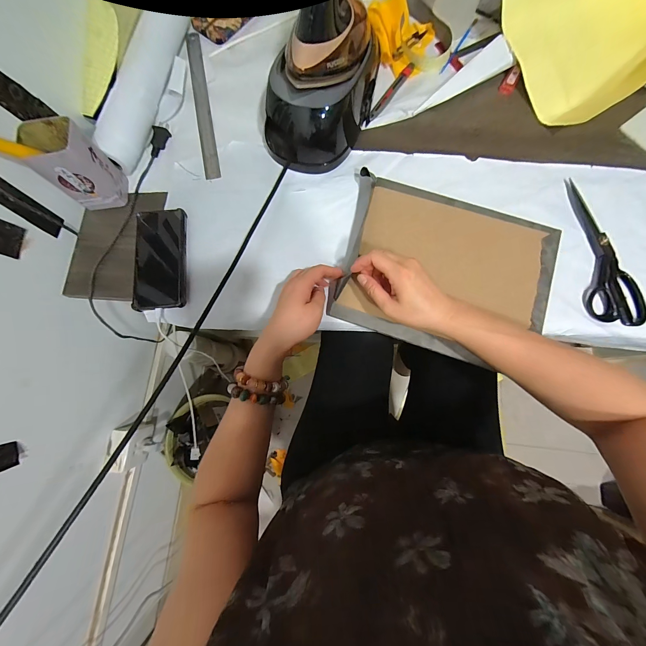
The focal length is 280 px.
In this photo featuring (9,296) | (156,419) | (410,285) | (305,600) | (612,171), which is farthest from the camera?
(156,419)

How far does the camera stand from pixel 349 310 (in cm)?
42.3

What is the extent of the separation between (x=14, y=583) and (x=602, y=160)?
1212 mm

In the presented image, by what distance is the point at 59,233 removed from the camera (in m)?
0.456

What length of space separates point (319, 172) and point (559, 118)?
42.8cm

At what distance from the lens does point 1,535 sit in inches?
17.52

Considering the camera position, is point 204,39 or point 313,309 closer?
point 313,309

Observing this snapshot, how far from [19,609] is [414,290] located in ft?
2.607

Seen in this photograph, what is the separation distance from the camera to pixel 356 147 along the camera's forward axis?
0.492 metres

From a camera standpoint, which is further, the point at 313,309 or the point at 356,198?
the point at 356,198

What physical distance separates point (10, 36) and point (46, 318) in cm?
37.8

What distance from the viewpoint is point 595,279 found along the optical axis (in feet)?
1.447

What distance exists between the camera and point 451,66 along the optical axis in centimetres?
52.3

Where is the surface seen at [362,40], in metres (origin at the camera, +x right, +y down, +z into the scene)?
(0.065, -0.465, 0.465)

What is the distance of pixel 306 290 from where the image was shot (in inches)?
14.45

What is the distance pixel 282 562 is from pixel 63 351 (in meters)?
0.507

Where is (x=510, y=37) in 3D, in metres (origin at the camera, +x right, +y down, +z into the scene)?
(0.325, -0.495, 0.488)

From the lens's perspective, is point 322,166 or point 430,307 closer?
point 430,307

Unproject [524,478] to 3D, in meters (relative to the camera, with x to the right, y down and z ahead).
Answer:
(0.175, 0.135, 0.245)

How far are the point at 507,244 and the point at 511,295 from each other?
3.11 inches

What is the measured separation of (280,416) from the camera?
112.9cm

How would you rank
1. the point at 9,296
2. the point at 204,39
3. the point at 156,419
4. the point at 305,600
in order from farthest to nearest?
the point at 156,419 > the point at 204,39 > the point at 9,296 > the point at 305,600

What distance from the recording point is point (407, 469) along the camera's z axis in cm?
27.7
